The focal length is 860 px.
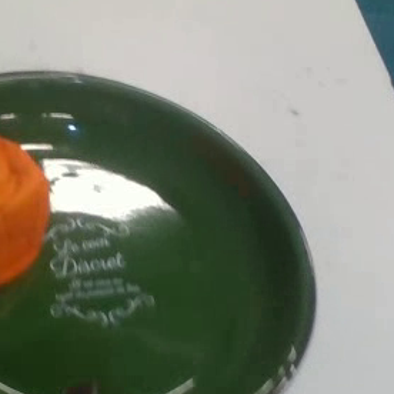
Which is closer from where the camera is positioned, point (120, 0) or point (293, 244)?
point (293, 244)

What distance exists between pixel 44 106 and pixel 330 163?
7.21 inches

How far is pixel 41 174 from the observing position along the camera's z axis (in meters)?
0.40

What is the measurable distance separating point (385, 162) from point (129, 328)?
230mm

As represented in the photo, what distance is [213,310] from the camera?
436mm

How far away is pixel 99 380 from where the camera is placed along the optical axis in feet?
1.27

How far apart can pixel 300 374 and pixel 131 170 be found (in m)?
0.14

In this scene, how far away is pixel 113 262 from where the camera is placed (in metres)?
0.44

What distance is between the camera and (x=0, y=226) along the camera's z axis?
377 millimetres

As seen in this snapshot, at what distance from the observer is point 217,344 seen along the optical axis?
0.42 m

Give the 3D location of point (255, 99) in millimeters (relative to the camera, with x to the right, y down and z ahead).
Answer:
(37, -63, 565)

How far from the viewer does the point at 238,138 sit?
0.53m

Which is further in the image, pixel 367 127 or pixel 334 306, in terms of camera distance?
pixel 367 127

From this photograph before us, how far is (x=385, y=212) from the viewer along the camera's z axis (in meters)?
0.53

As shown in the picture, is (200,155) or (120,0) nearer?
(200,155)

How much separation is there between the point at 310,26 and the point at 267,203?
0.723 feet

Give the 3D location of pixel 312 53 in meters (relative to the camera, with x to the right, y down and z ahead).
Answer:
(0.079, -0.100, 0.620)
